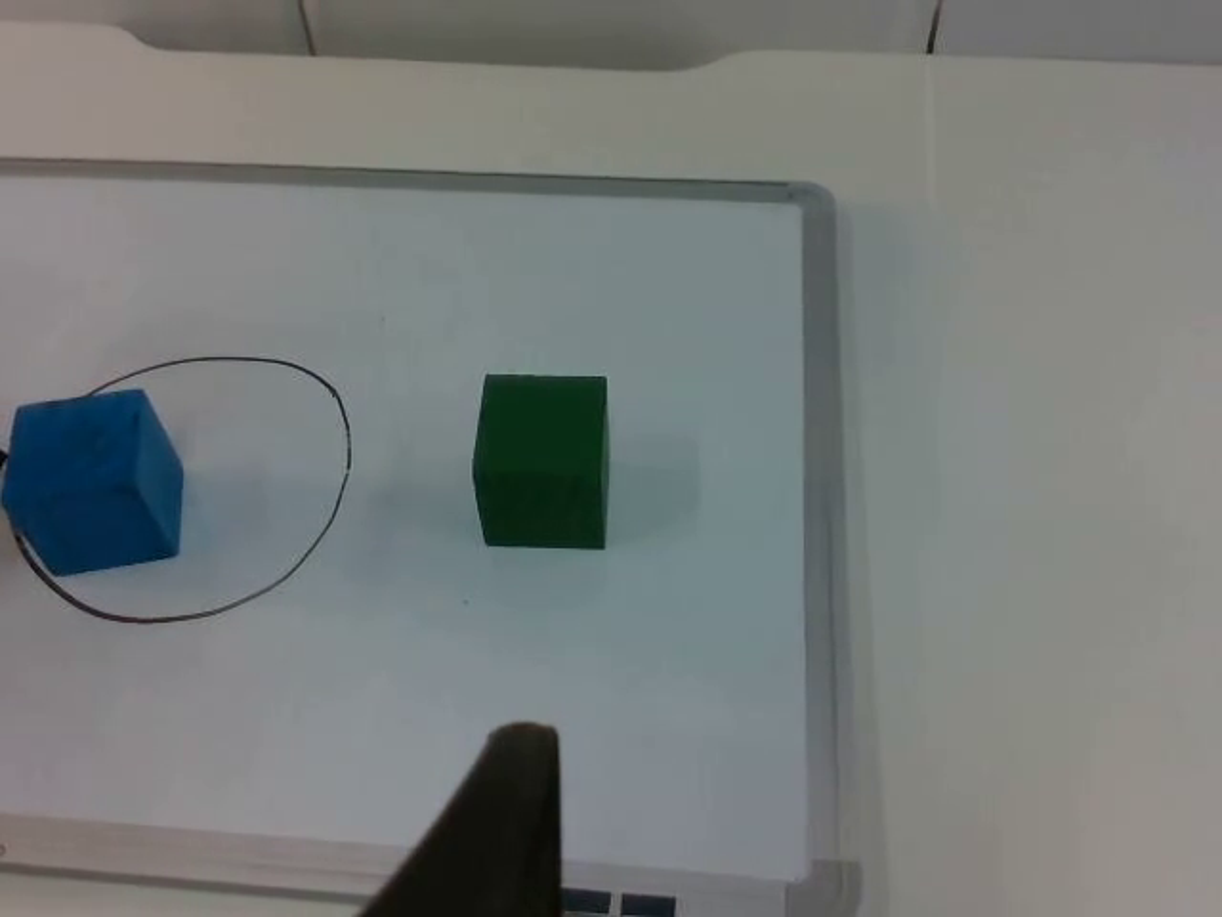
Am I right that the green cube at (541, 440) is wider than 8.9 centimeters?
No.
